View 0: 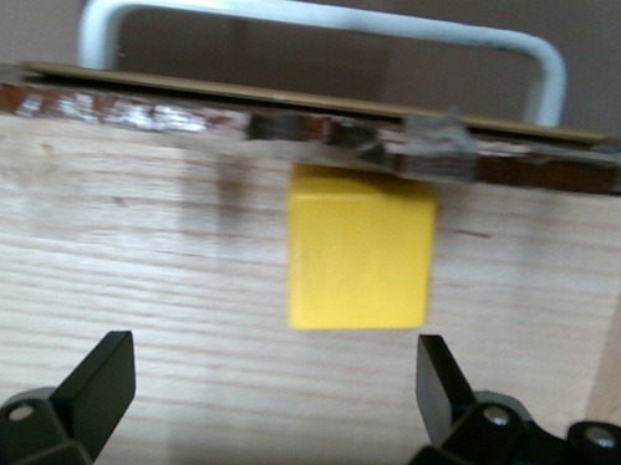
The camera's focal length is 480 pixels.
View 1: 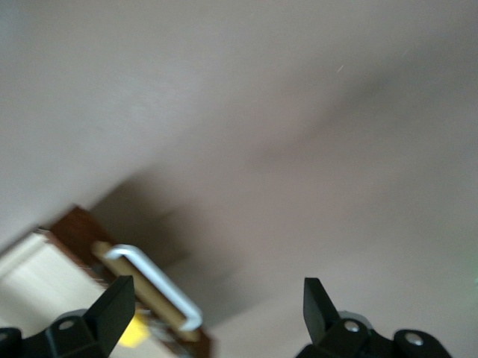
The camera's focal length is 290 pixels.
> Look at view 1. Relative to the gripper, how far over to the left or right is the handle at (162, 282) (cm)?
9.6 cm to the left
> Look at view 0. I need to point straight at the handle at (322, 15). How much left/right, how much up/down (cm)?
1.5 cm to the right, 11.1 cm up
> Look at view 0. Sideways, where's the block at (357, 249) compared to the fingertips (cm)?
2.7 cm to the right
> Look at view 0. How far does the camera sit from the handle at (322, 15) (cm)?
15.9 cm
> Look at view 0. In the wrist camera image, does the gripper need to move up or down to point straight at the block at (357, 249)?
up
